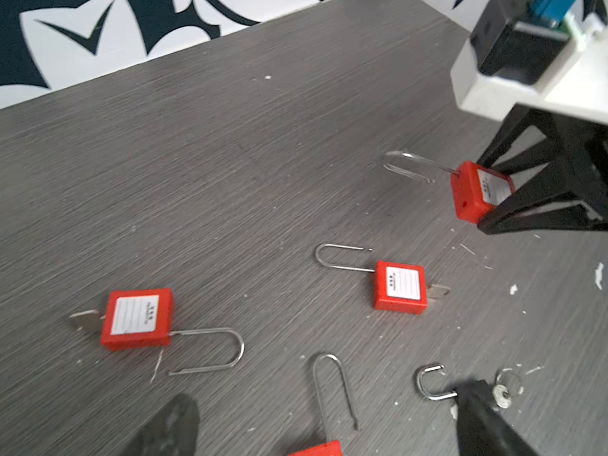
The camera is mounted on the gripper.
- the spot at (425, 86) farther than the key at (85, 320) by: 0.227m
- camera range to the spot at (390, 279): 0.320m
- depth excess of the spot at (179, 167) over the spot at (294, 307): 0.069m
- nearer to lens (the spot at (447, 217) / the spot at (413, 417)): The spot at (413, 417)
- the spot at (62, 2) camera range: 0.400m
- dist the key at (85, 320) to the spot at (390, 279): 0.257m
